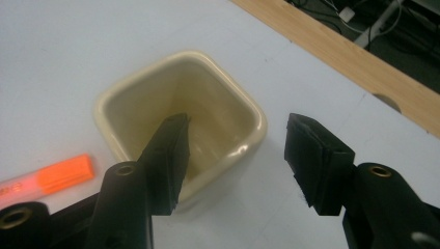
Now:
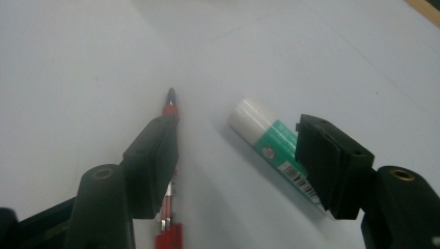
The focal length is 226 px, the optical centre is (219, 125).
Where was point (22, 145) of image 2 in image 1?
out of view
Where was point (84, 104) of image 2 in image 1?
out of view
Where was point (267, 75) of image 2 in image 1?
out of view
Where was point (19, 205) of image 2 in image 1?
out of view
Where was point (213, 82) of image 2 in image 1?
out of view
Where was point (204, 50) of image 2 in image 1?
out of view
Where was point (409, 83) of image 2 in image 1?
out of view
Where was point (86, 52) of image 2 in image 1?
out of view
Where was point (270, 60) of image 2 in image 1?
out of view
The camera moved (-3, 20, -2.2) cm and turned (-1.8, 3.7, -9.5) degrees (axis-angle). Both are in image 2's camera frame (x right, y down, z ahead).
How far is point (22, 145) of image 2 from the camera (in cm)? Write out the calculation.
Match in image 1: out of view, so can't triangulate
Depth ≈ 13.6 cm
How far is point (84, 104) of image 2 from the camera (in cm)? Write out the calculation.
Match in image 1: out of view, so can't triangulate
Depth ≈ 15.5 cm
